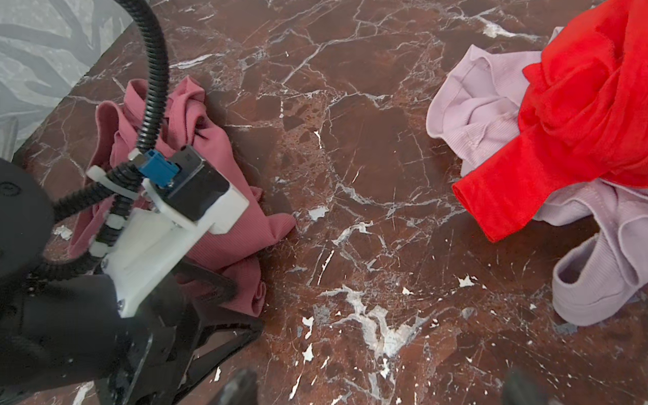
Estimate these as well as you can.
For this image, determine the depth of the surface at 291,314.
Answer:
Around 31.9 centimeters.
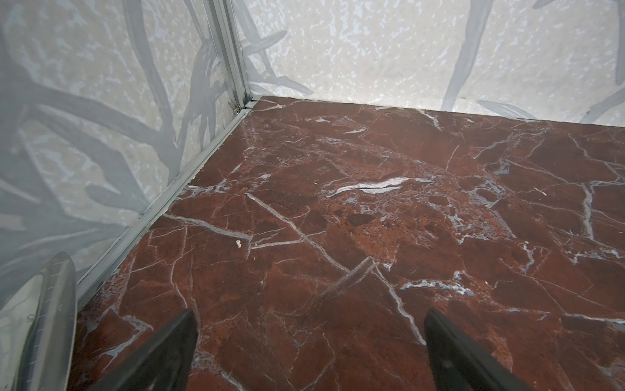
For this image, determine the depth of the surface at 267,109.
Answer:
Around 38.9 centimeters.
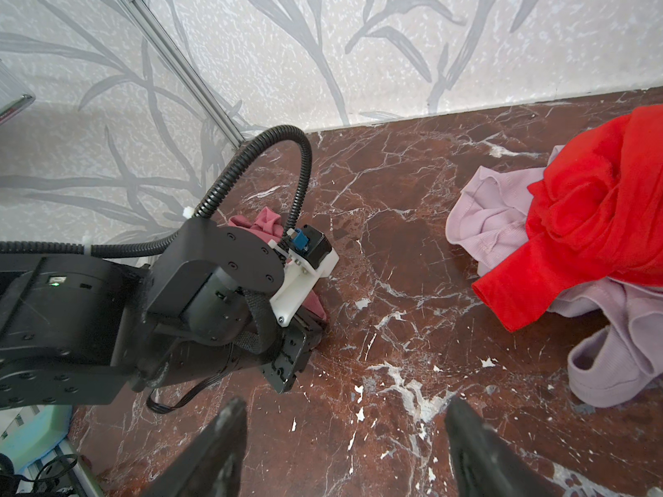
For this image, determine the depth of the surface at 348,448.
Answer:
Around 29.0 centimeters.
